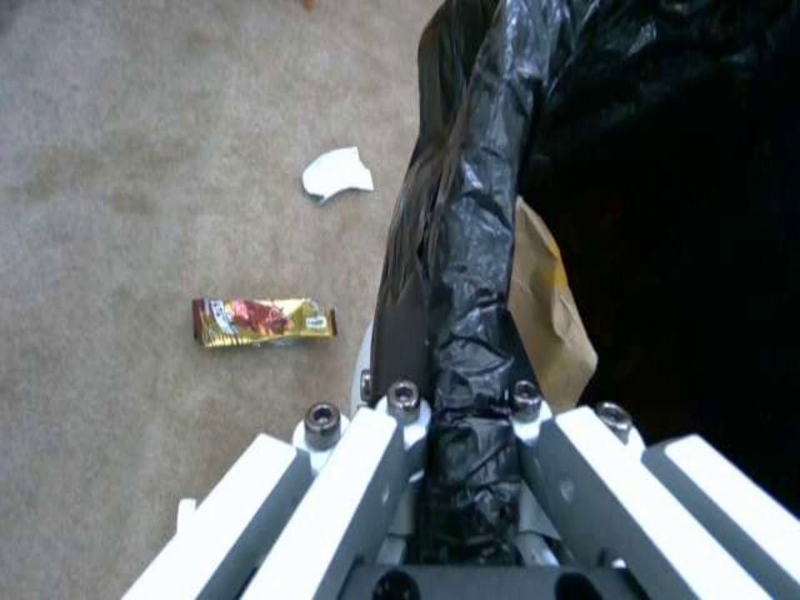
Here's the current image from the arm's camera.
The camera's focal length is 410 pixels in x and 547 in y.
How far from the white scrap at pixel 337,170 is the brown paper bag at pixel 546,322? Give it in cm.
62.9 centimeters
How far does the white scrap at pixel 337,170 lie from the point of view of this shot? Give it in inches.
30.2 inches
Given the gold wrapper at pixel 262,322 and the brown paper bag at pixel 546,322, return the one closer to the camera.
the brown paper bag
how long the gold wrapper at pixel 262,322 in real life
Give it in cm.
19.5 centimeters
